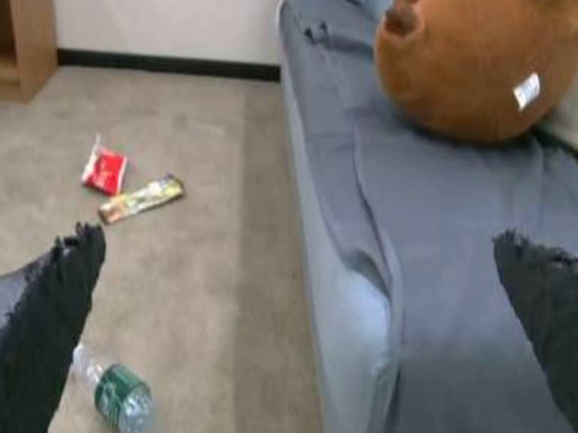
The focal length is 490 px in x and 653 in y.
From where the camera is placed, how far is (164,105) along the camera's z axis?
1615mm

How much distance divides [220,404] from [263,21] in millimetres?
1302

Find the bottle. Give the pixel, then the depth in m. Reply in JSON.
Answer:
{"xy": [117, 393], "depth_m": 0.667}

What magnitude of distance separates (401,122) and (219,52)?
1.221 meters

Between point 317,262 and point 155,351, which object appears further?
point 155,351

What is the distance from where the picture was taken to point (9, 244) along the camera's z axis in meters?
0.983

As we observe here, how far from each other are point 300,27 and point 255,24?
29.89 inches

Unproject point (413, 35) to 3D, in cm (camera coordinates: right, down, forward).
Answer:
(16.5, -18.0, 66.8)

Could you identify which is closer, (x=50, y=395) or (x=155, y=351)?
(x=50, y=395)

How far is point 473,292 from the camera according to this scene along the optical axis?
1.490 feet

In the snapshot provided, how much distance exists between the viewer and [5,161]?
4.028ft

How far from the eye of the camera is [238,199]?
48.44 inches

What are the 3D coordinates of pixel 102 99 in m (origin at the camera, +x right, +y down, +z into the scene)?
(-0.614, -0.289, 1.599)

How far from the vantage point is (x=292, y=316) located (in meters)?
0.942

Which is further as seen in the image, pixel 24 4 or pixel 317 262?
pixel 24 4

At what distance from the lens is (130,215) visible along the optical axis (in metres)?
1.115

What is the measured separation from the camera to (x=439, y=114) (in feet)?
2.289

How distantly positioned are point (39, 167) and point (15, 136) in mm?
185
